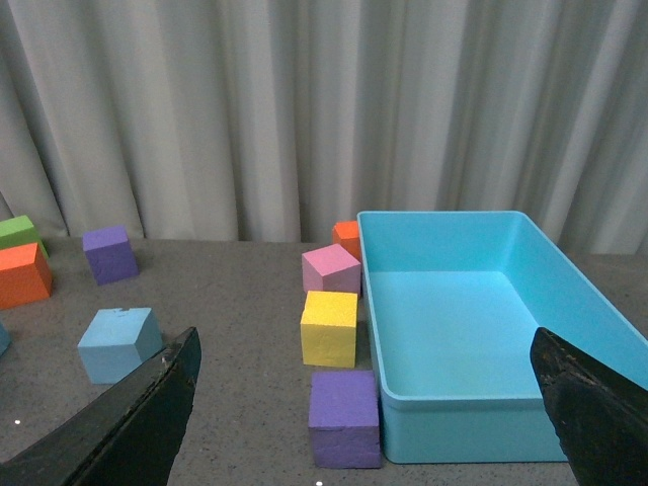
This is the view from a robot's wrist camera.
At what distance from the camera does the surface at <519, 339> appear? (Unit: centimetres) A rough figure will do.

49 centimeters

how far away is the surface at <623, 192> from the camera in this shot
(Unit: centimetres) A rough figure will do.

65 centimeters

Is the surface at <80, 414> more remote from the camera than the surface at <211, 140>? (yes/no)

no

